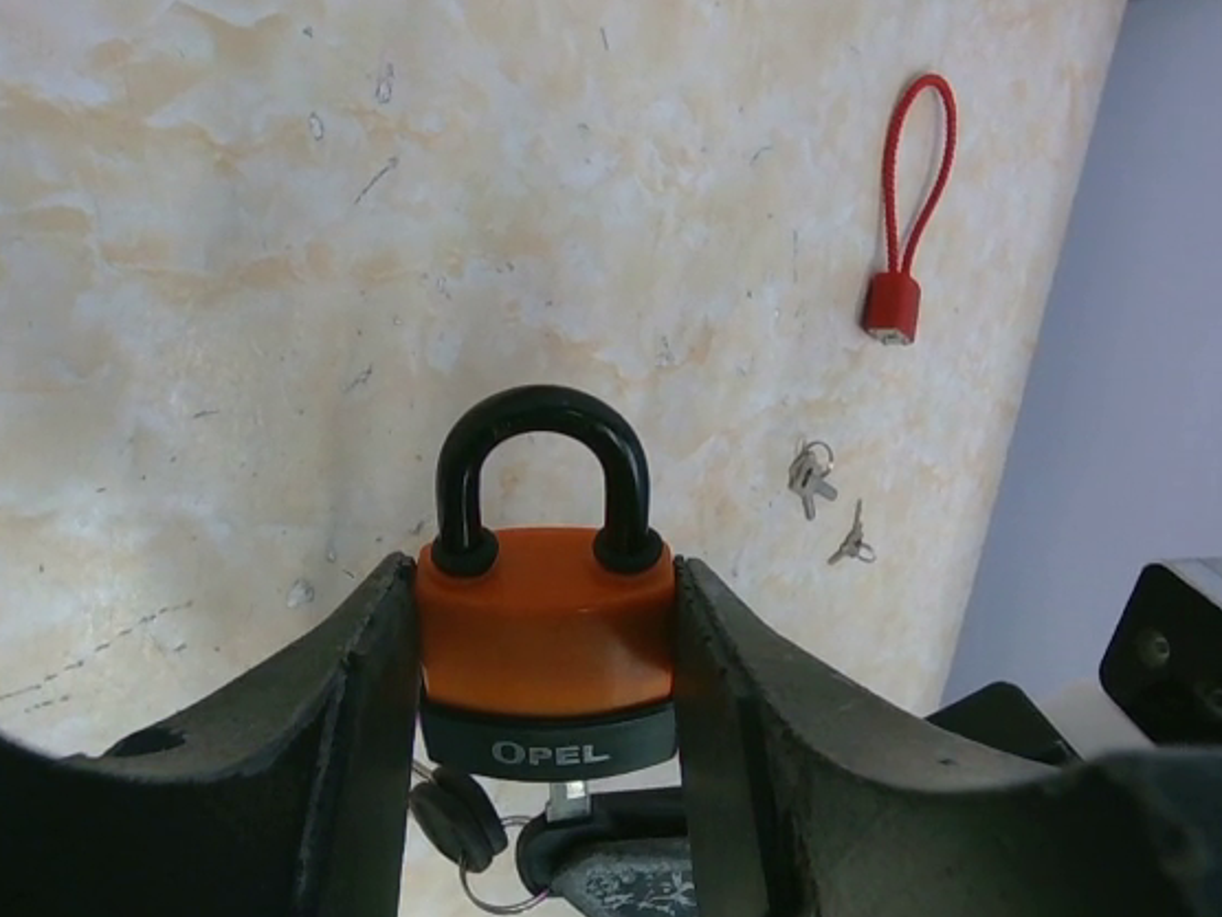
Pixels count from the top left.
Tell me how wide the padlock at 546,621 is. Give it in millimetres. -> Edge to edge, the padlock at 546,621 spans 39 mm.
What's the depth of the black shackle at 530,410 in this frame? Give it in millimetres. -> The black shackle at 530,410 lies at roughly 121 mm from the camera.
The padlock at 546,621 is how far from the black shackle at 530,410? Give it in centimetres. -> Straight-line distance, the black shackle at 530,410 to the padlock at 546,621: 3.1 cm.
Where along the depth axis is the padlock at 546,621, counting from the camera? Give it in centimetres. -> In this image, the depth of the padlock at 546,621 is roughly 12.7 cm.
